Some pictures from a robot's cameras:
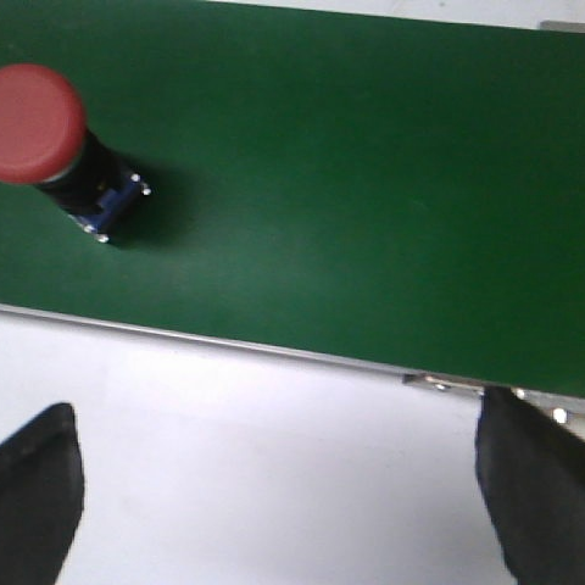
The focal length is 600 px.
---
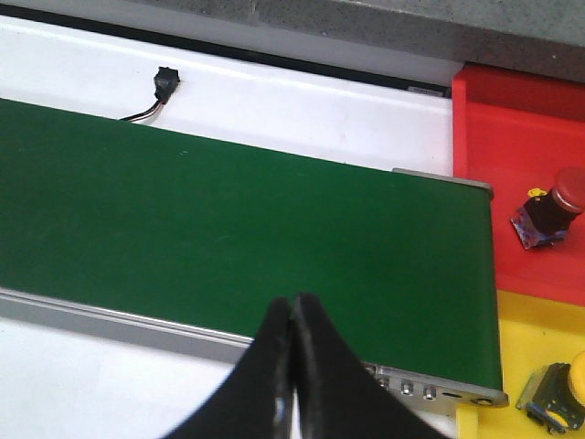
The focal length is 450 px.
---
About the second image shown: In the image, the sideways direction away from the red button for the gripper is left.
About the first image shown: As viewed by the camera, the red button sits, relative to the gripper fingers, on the left.
